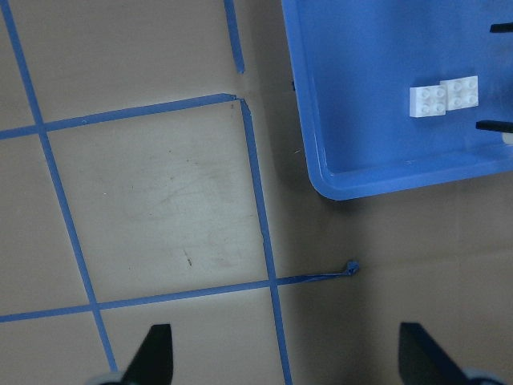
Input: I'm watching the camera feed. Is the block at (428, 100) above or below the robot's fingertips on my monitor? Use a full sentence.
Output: The block at (428, 100) appears above the robot's fingertips in the photo.
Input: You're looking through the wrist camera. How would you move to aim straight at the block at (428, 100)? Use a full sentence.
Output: Depth aside, aligning with the block at (428, 100) needs a move of 17.0cm right and 13.0cm up.
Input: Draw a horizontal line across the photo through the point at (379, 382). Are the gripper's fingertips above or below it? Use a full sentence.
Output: The gripper's fingertips appear above the point at (379, 382) in the photo.
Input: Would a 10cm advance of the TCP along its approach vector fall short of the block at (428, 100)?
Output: yes
